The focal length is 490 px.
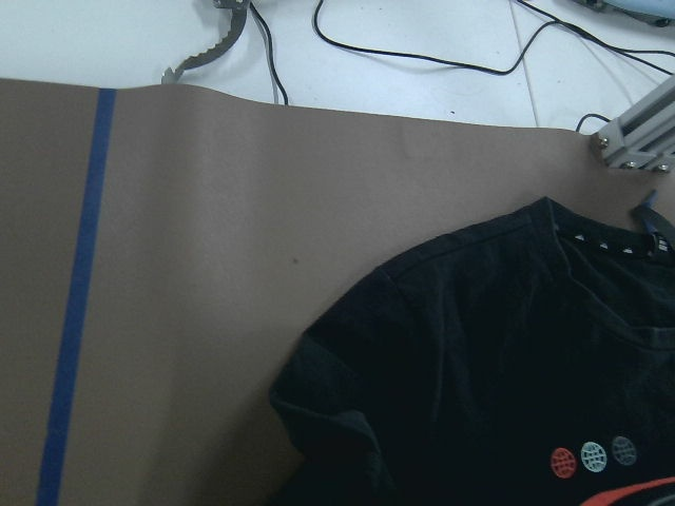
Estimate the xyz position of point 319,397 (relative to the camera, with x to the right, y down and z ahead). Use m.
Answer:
(-0.010, 0.078, 0.270)

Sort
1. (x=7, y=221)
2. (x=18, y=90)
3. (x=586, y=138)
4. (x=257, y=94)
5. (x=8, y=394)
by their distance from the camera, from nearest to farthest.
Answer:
1. (x=8, y=394)
2. (x=7, y=221)
3. (x=18, y=90)
4. (x=586, y=138)
5. (x=257, y=94)

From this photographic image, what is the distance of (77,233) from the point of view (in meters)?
0.278

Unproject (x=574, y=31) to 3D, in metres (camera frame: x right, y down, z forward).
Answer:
(0.290, -0.276, 0.600)

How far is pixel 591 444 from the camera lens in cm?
30.7

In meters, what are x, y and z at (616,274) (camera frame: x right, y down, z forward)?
(0.204, 0.014, 0.360)

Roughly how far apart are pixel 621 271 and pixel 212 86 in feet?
1.238

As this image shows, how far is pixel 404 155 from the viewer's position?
0.351 metres

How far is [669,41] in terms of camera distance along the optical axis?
63.9 centimetres

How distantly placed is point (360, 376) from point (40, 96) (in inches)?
10.19

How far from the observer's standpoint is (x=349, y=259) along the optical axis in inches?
12.42

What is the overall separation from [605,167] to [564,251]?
9.1cm

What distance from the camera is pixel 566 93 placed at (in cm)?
56.1

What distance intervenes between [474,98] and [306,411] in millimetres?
400

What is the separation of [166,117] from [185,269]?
10.3cm

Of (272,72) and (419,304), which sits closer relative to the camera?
(419,304)

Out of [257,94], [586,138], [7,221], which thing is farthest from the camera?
[257,94]

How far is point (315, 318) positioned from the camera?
0.975 feet

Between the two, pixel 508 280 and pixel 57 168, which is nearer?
pixel 57 168

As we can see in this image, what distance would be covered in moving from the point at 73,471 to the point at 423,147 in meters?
0.292

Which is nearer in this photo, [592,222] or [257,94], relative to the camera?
[592,222]

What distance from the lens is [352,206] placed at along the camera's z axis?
32.8 cm

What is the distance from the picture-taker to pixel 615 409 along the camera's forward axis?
319mm
